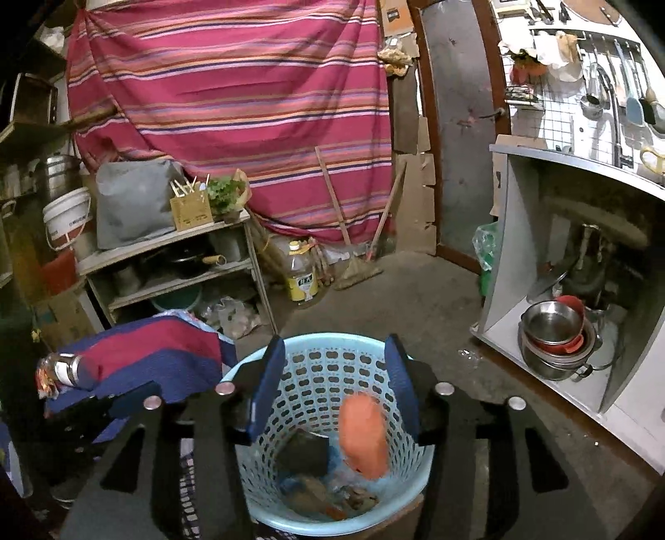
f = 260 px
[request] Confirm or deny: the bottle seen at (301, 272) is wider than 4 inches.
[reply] yes
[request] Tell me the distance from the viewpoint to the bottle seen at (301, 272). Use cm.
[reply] 124.6
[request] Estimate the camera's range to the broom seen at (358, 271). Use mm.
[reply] 1495
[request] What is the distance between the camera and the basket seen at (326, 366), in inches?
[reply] 13.5
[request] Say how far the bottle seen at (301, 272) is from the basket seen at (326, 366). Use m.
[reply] 0.925
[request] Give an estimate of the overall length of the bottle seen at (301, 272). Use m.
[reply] 0.310
